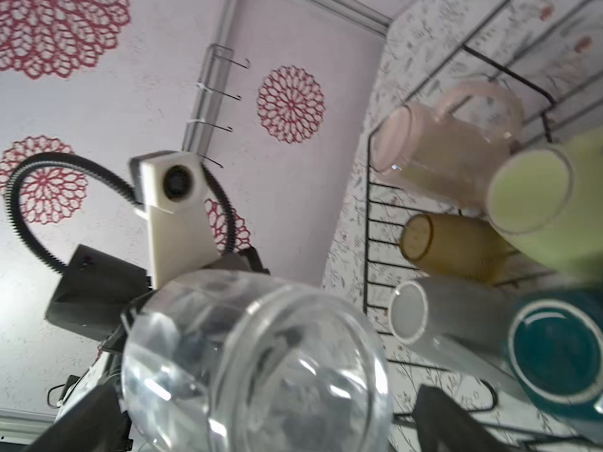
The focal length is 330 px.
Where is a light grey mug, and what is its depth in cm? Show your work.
Position in the image: (448, 314)
Edge pixels: (450, 369), (485, 285)
Size in pixels = √((485 − 450)² + (369 − 285)²) = 91 px
Physical size ≈ 7.7 cm
Depth = focal length × physical size / size in pixels = 330 × 7.7 / 91 = 27.9 cm
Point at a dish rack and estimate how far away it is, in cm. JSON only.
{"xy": [549, 449], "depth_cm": 27.3}
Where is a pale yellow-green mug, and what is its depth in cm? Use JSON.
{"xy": [579, 204], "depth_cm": 18.5}
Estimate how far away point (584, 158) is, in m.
0.19
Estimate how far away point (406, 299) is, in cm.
29.6
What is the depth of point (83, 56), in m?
0.68
